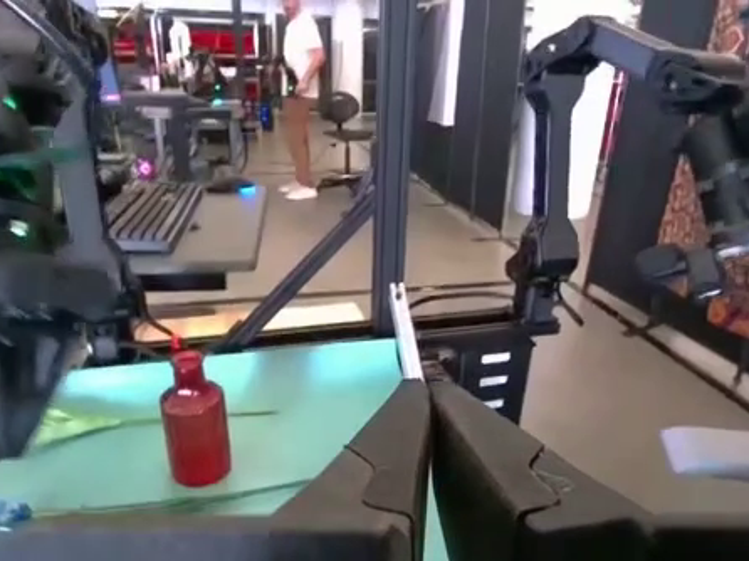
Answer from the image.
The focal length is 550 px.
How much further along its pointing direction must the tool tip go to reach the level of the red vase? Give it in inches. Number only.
13.2

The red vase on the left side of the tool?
yep

